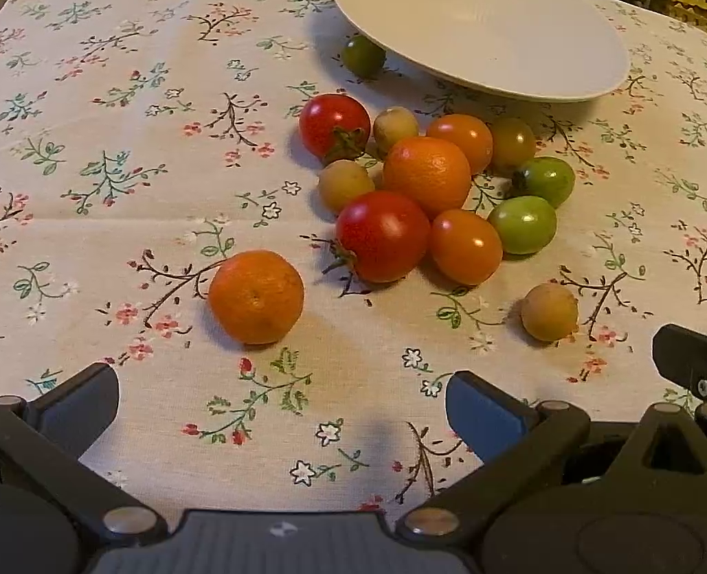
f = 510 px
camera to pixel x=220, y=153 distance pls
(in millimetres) 257 mm
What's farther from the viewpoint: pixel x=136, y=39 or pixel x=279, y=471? pixel x=136, y=39
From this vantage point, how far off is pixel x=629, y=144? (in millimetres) 292 mm
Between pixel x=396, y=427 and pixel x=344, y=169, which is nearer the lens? pixel x=396, y=427
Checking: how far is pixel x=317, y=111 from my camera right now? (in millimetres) 240 mm
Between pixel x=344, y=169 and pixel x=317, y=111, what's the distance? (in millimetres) 36 mm
